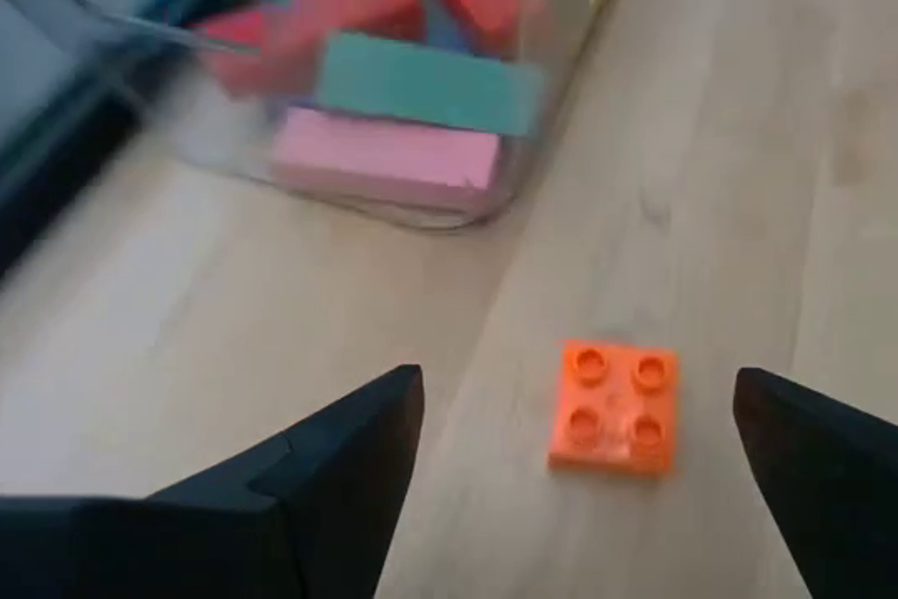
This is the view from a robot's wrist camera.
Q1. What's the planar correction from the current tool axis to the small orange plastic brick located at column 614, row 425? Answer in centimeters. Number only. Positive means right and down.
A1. [+1.1, +2.1]

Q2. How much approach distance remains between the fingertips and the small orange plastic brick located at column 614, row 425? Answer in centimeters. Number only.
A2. 2.3

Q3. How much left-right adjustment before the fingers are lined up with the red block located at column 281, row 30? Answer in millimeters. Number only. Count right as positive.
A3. -96

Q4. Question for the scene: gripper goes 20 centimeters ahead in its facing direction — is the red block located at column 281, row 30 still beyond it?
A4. No.

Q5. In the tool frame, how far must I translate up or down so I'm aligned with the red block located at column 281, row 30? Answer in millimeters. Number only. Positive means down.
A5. -81

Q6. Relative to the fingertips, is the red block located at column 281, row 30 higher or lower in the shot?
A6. Higher.

